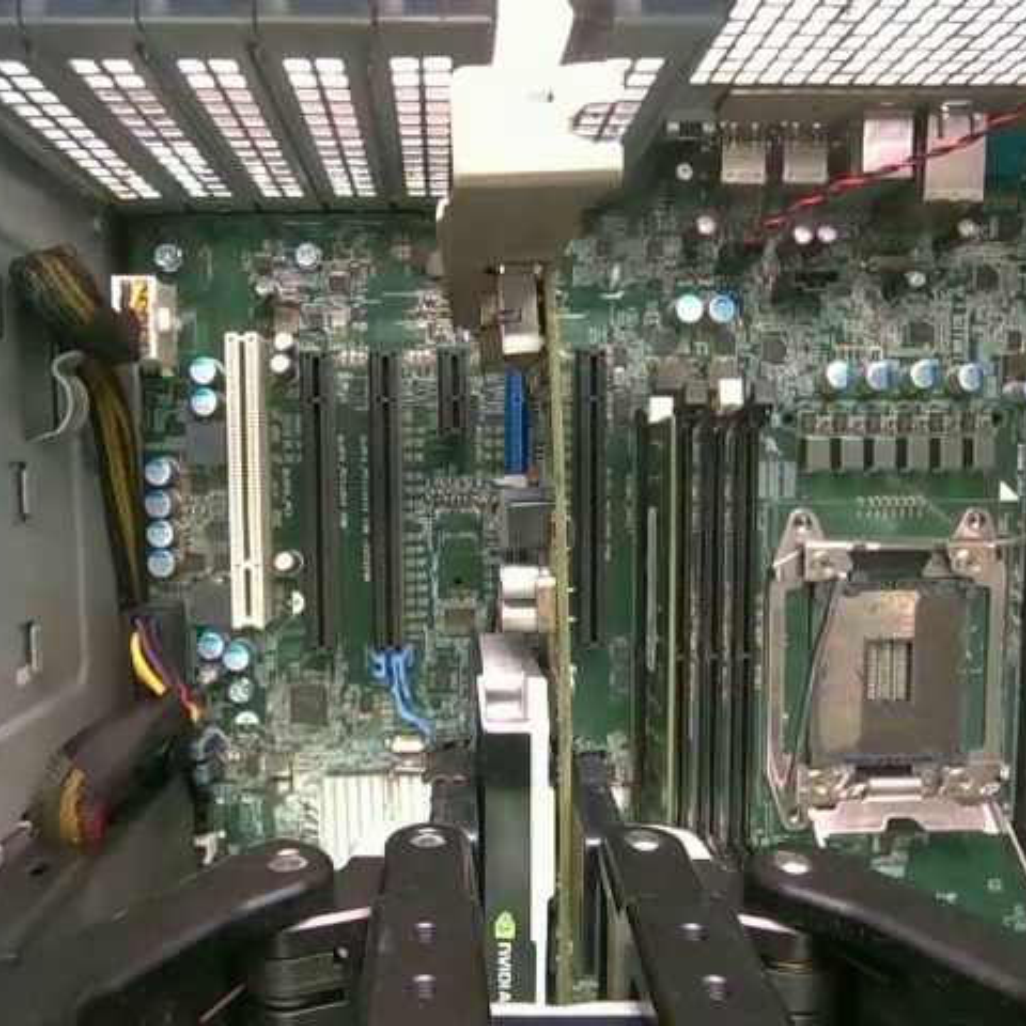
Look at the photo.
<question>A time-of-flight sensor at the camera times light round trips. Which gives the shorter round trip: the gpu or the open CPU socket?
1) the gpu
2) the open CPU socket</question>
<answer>1)</answer>
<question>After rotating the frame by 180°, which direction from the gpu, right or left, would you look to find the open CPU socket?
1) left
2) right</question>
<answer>1)</answer>
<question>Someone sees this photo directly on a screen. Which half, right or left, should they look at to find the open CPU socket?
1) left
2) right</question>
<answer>2)</answer>
